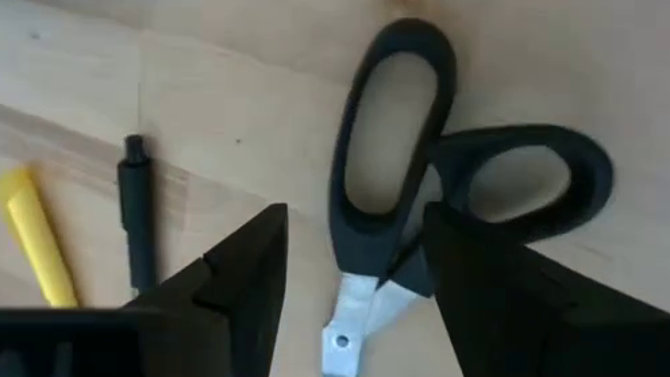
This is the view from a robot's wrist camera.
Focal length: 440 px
In gripper coordinates, how is the scissors at (457, 166) offset from the fingertips, in cm? Just the number. Count left and up and forward as positive. Answer: (-2.8, 0.9, 1.3)
